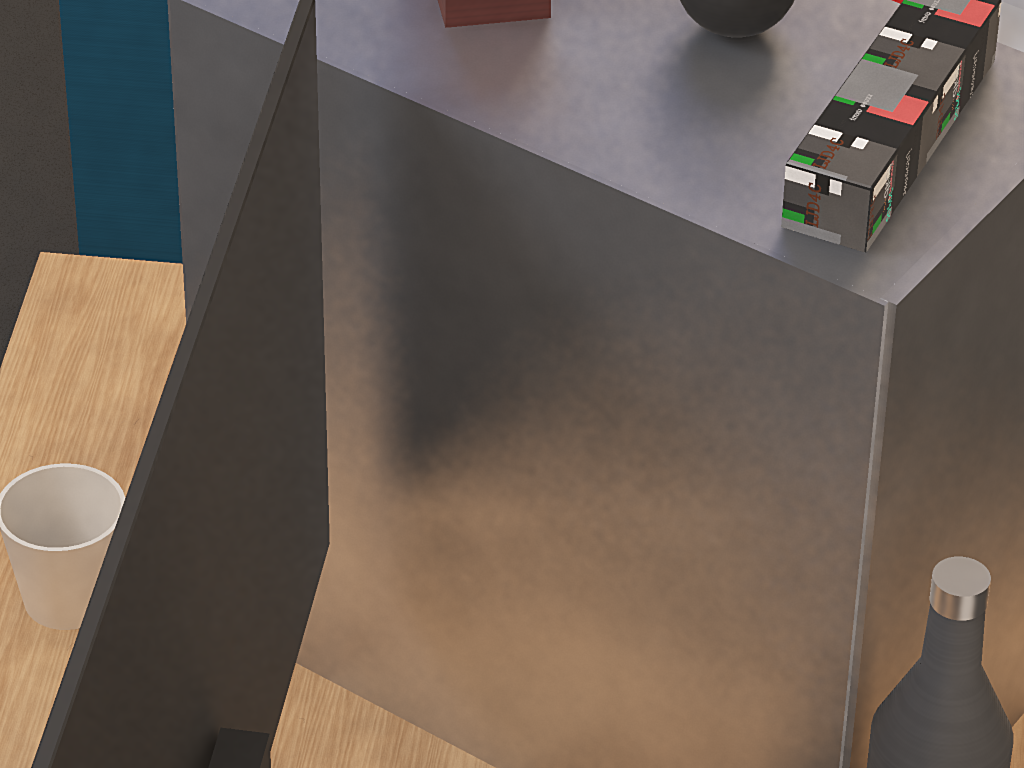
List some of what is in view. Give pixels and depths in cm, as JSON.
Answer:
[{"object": "box", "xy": [888, 119], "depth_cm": 188.0}]

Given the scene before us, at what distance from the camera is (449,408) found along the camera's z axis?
207.8 cm

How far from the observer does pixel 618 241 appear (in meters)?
1.923

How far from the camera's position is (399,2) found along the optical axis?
2.026 metres

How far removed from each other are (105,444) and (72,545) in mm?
121

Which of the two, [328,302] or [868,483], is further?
[328,302]

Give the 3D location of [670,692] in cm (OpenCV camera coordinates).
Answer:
(8.9, 17.3, 209.7)

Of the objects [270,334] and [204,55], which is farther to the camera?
[204,55]

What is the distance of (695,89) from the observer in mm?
1969

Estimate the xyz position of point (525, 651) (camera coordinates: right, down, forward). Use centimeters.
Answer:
(0.8, 15.4, 215.6)

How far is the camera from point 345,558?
221.1 cm

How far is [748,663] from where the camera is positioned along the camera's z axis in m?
2.043

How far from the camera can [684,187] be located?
6.247 feet

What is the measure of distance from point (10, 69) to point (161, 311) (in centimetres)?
182.3

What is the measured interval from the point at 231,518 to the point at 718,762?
39.3cm

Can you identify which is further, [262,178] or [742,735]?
[742,735]

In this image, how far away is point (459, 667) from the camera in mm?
2202

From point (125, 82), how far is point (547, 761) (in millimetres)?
1581
